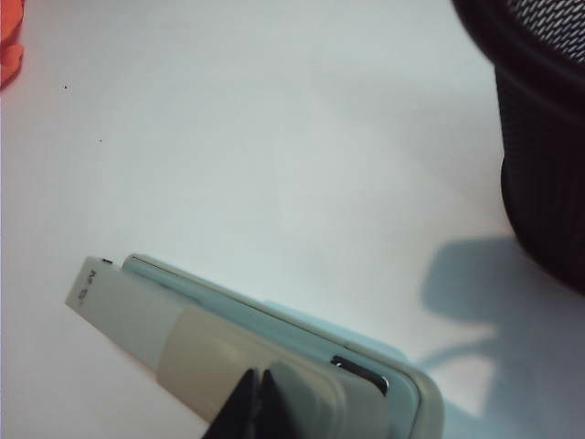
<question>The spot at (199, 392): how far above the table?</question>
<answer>0.050 metres</answer>
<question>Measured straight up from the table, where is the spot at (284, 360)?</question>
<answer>0.051 metres</answer>
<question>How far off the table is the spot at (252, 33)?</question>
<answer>0.000 metres</answer>
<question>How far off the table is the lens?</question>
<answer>0.146 metres</answer>
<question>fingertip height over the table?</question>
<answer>0.060 metres</answer>
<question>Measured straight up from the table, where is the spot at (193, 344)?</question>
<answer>0.050 metres</answer>
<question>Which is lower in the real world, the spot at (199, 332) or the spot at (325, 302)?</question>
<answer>the spot at (325, 302)</answer>
